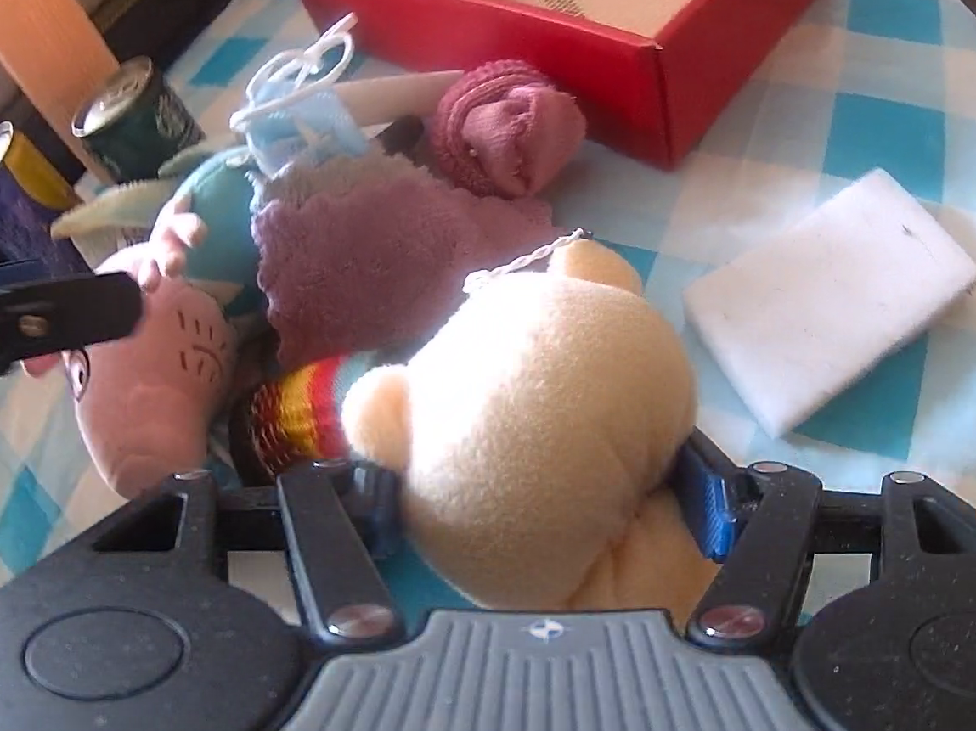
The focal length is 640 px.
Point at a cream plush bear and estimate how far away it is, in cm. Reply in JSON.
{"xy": [533, 419], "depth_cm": 9.9}
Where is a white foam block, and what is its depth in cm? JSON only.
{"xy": [830, 283], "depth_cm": 20.2}
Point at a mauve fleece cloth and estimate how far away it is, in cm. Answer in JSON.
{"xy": [363, 250], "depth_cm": 20.7}
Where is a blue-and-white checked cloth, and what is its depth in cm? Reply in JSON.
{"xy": [915, 37], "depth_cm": 27.7}
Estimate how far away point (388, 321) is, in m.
0.215
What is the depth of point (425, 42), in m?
0.311
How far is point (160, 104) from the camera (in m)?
0.261
